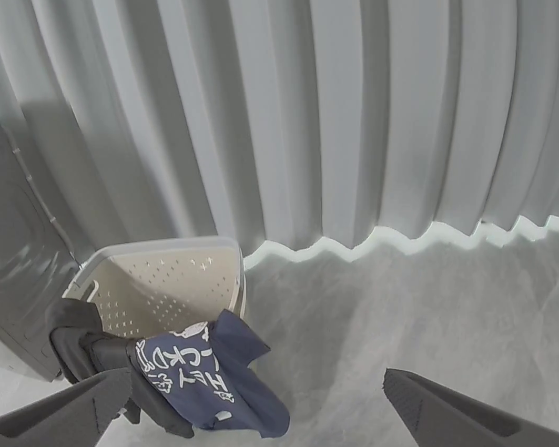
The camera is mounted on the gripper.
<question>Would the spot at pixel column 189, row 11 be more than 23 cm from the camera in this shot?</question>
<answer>Yes</answer>
